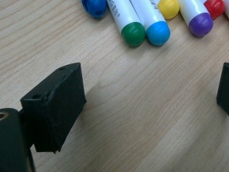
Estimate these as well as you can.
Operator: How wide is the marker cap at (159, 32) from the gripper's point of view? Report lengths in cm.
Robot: 1.4 cm
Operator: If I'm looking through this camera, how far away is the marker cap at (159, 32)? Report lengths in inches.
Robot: 4.2 in
